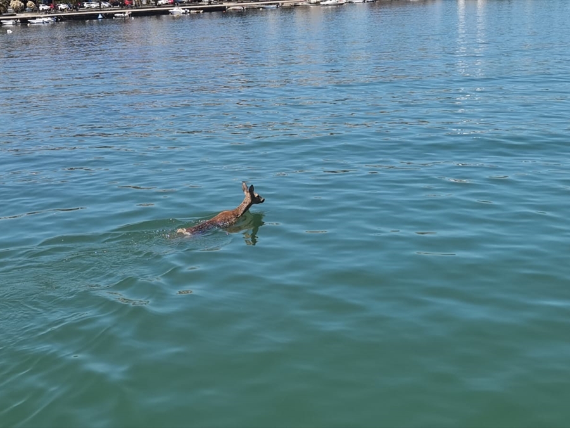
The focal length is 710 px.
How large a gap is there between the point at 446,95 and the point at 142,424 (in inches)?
860

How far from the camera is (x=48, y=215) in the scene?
14.8 meters

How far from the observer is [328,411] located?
25.1ft

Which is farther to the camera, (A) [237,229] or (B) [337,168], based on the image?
(B) [337,168]

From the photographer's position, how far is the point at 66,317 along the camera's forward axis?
31.7 feet

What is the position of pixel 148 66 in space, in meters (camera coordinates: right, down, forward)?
(-8.45, -9.10, 43.68)

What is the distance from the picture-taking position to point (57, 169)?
19.0 meters

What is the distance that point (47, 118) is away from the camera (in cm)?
2697

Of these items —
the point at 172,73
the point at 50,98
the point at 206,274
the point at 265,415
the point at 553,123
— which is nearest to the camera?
the point at 265,415

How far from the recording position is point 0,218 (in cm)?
1483

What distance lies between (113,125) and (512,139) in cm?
1345

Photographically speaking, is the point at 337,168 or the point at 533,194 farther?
the point at 337,168

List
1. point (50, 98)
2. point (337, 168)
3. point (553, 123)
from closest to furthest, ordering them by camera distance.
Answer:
point (337, 168)
point (553, 123)
point (50, 98)

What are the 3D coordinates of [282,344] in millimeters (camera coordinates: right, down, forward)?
(-29, 1654, 9004)

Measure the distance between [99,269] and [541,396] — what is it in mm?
6844

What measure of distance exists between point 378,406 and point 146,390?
2.63 meters

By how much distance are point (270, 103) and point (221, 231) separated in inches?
599

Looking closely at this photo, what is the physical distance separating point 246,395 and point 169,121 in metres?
18.2

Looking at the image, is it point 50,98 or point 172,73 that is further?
point 172,73

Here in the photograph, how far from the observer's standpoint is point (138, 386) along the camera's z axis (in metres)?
8.19

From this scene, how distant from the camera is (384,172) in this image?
1709 centimetres

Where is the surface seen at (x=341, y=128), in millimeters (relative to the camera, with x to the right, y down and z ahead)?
(1752, -2678, 22307)

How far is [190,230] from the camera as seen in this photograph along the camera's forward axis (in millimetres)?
12638
